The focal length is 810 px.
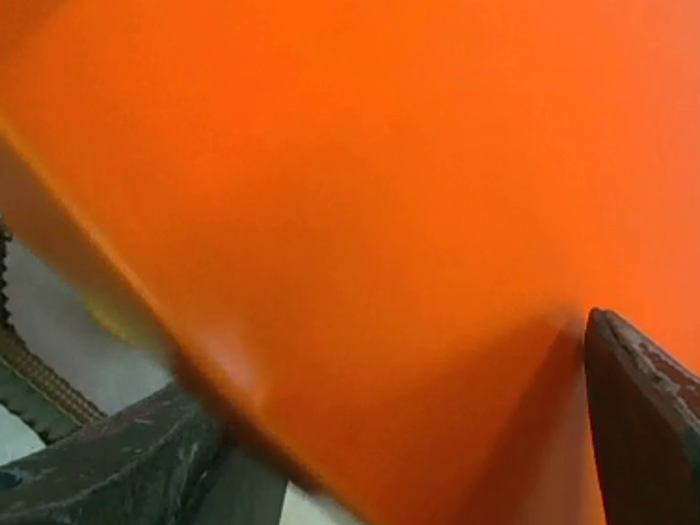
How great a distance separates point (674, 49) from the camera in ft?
0.691

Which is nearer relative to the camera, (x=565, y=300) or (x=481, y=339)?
(x=481, y=339)

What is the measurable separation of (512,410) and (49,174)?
8.3cm

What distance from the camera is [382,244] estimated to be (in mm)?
117

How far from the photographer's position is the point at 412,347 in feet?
0.384

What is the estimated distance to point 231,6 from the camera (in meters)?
0.106

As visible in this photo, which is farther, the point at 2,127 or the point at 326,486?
the point at 326,486

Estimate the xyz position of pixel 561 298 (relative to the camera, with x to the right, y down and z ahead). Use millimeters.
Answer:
(40, 7, 147)

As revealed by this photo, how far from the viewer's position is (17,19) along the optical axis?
3.37 inches

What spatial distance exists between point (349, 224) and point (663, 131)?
0.386ft

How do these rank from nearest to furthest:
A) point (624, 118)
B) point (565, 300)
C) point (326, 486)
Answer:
1. point (326, 486)
2. point (565, 300)
3. point (624, 118)

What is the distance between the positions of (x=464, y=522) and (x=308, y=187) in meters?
0.054

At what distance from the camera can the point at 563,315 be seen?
147 mm

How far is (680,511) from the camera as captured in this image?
8.5 centimetres

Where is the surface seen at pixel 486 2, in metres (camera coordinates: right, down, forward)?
(0.026, -0.049, 0.148)

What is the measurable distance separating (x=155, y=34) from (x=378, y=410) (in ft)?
0.182

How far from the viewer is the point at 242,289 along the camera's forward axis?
0.099m
